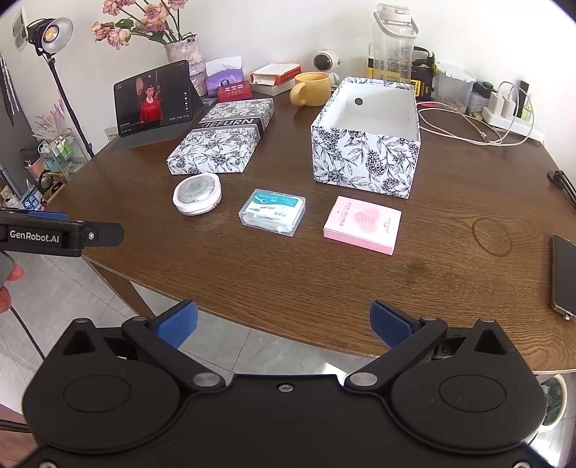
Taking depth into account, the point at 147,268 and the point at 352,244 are 11.4 in apart.
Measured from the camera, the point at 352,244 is 13.2 in away.
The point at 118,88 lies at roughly 24.8 in from the camera.
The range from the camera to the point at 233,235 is 14.7 in.
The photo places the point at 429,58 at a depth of 21.2 in.
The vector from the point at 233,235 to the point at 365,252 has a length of 7.1 in.
